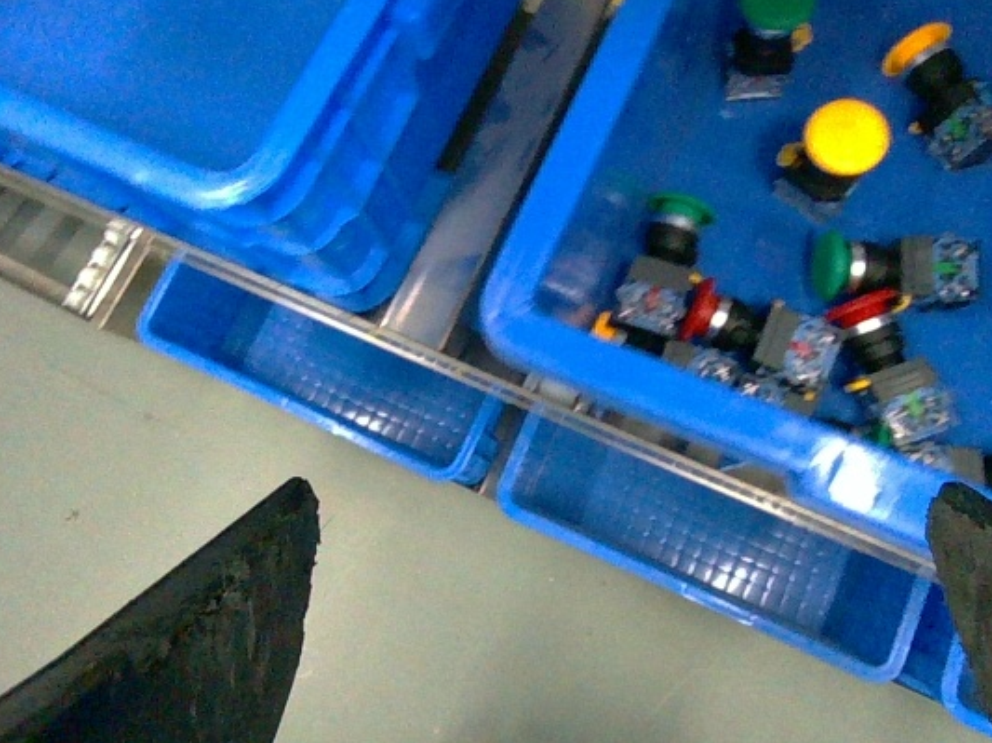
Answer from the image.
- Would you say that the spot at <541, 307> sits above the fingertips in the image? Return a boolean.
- True.
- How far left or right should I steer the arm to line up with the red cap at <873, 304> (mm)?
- Close to 153 mm right.
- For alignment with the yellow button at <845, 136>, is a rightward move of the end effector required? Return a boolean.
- true
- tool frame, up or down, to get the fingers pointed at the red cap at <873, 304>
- Go down.
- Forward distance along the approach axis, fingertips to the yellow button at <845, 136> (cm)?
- Something like 27.2 cm.
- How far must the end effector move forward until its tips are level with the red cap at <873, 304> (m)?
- 0.246 m ahead.
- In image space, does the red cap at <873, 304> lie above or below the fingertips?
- The red cap at <873, 304> appears above the fingertips in the image.
